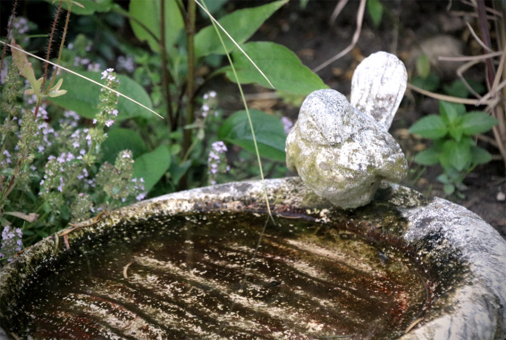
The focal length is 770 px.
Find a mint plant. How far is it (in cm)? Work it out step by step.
Position in the image: (454, 142)
Opposite edges: (451, 194), (456, 104)
Apparent size = √((456 − 451)² + (194 − 104)²) = 90 px
Real size ≈ 9.4 cm
Depth = focal length × real size / apparent size = 770 × 9.4 / 90 = 80.4 cm
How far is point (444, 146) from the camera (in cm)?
80.2
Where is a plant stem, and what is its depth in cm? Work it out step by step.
Position in the image: (61, 46)
Opposite edges: (48, 90), (71, 2)
Apparent size = √((71 − 48)² + (90 − 2)²) = 91 px
Real size ≈ 6.8 cm
Depth = focal length × real size / apparent size = 770 × 6.8 / 91 = 57.5 cm
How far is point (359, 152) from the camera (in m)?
0.587
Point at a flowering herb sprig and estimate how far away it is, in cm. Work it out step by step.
Position in the image: (217, 162)
Opposite edges: (213, 184), (220, 140)
Apparent size = √((220 − 213)² + (184 − 140)²) = 45 px
Real size ≈ 4.4 cm
Depth = focal length × real size / apparent size = 770 × 4.4 / 45 = 75.3 cm
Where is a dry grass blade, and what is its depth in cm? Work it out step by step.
Position in the image: (448, 98)
Opposite edges: (407, 86), (492, 103)
Apparent size = √((492 − 407)² + (103 − 86)²) = 87 px
Real size ≈ 8.9 cm
Depth = focal length × real size / apparent size = 770 × 8.9 / 87 = 78.8 cm
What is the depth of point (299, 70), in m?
0.746
